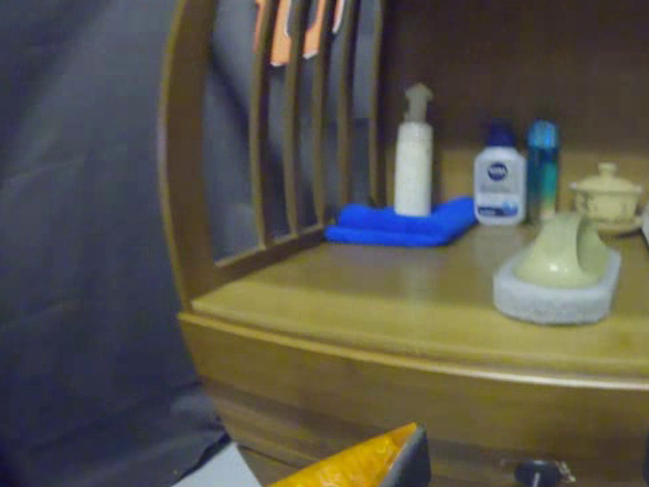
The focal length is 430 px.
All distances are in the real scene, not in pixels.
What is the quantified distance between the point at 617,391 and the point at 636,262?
196 mm

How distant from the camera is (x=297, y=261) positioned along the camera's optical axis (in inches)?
16.38

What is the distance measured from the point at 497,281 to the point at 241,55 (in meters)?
1.04

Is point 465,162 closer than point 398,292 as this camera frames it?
No

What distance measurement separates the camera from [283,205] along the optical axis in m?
0.46

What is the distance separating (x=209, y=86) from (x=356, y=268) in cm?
96.0

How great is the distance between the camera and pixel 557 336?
0.20 metres

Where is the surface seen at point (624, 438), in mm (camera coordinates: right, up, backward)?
(137, -116, -155)

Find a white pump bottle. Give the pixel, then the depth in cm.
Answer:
(412,157), 50.5 cm

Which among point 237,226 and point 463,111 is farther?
point 237,226

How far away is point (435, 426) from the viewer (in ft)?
0.71

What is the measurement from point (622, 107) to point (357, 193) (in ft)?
1.14

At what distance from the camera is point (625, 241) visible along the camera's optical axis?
34.9cm

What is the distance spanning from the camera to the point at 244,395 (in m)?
0.31

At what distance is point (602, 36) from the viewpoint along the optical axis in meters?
0.37

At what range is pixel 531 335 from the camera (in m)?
0.21

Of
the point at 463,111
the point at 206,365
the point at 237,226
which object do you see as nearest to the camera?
the point at 206,365

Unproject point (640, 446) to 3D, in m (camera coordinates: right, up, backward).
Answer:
(0.146, -0.123, -0.151)

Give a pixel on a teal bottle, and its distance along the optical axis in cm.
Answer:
[543,163], 42.9 cm
